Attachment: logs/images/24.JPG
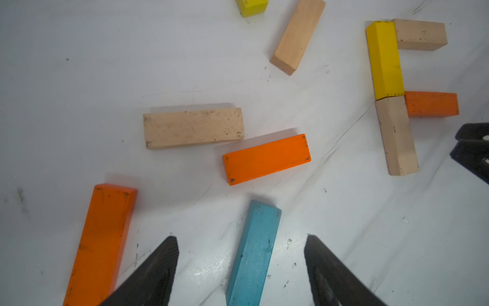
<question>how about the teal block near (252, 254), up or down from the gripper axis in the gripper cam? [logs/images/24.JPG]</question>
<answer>down</answer>
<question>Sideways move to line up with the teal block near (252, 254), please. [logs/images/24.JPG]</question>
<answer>1.0 cm right</answer>
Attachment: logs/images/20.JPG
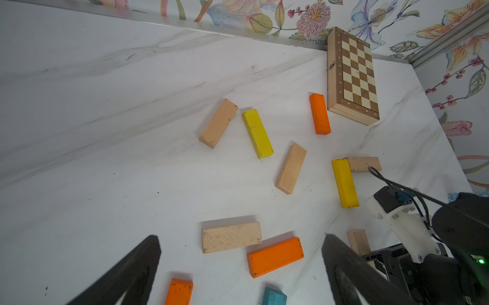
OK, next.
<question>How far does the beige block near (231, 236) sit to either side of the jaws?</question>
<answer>1.5 cm left</answer>
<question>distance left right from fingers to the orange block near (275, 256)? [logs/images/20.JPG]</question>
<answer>4.9 cm right</answer>
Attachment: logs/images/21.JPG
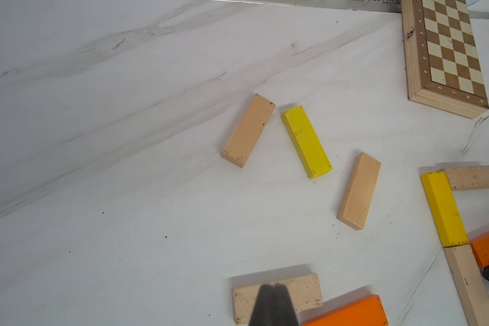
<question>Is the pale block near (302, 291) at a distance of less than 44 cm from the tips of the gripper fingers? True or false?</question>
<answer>true</answer>
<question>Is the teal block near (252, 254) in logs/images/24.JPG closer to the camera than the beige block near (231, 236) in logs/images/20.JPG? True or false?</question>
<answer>true</answer>
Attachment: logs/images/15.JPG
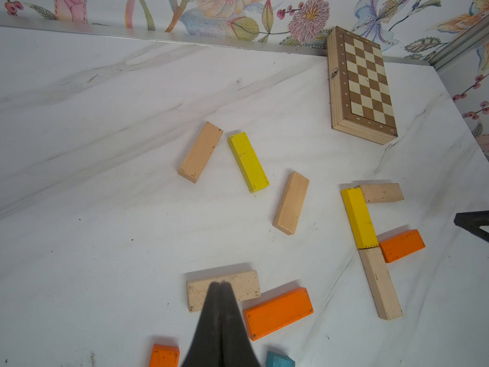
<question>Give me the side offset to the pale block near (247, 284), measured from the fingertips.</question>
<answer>3.4 cm right</answer>
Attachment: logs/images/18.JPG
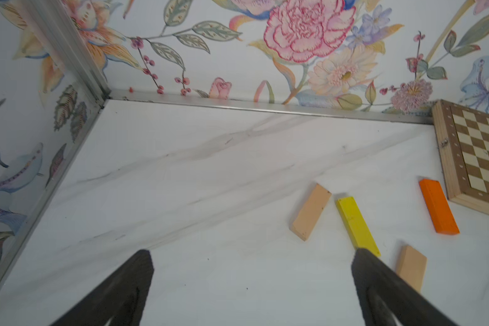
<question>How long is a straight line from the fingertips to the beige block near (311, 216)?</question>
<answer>26.0 cm</answer>
